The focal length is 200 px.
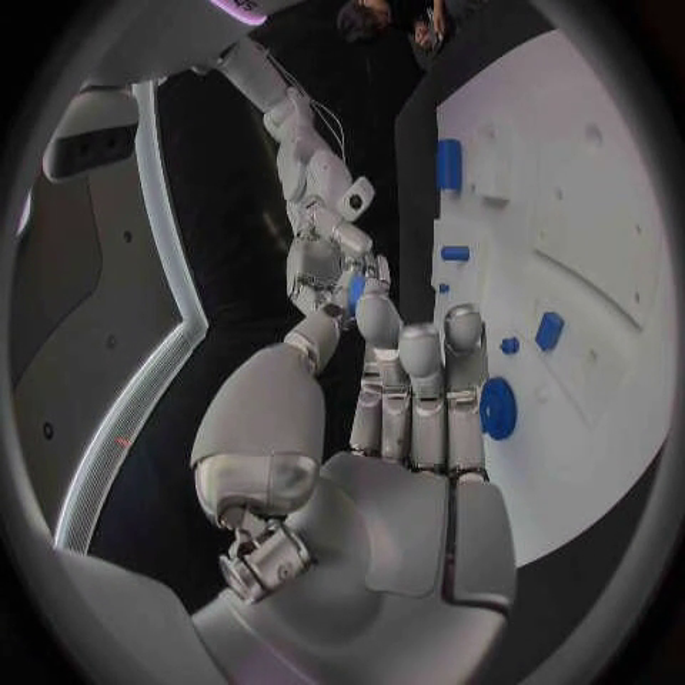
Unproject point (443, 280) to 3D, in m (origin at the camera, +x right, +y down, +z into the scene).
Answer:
(0.173, -0.090, 0.309)

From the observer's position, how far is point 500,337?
0.18 m

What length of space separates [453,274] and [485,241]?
85 millimetres

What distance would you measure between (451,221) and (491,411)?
0.24 meters

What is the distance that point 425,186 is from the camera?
348 mm

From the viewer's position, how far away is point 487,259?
0.19 metres

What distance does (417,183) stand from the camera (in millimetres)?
391

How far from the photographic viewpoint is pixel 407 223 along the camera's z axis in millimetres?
531

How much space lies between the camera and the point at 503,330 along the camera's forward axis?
0.17 metres

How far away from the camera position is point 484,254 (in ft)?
0.62

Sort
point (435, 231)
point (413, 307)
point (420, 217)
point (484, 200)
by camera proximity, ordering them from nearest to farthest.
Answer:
1. point (484, 200)
2. point (435, 231)
3. point (420, 217)
4. point (413, 307)

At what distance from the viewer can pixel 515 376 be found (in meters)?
0.16

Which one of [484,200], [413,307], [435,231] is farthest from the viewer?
[413,307]

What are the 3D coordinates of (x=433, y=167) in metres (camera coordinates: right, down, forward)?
(0.172, -0.277, 0.295)

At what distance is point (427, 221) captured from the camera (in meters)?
0.38

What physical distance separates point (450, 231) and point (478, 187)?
10.6 centimetres

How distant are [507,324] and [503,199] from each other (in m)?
0.11

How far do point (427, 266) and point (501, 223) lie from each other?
10.84 inches

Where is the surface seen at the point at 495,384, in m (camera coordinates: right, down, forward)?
(0.173, 0.038, 0.180)

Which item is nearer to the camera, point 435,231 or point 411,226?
point 435,231
